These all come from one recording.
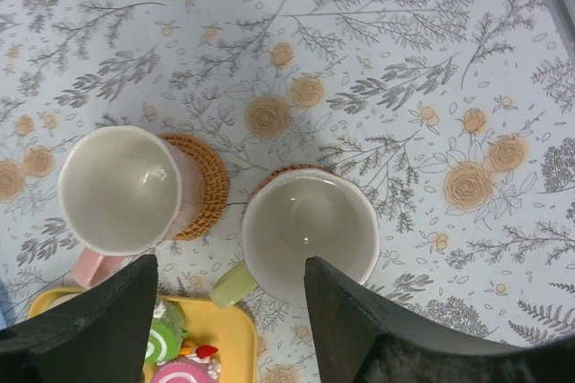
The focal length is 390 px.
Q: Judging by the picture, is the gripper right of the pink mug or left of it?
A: right
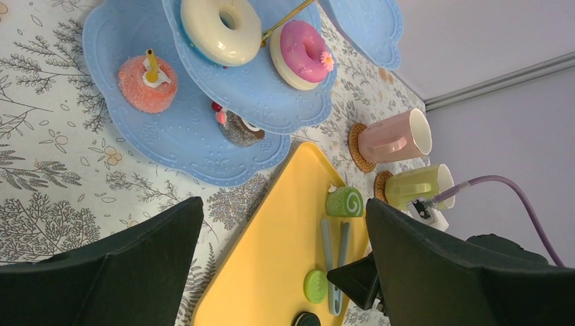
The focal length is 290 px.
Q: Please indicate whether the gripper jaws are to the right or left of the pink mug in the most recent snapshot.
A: left
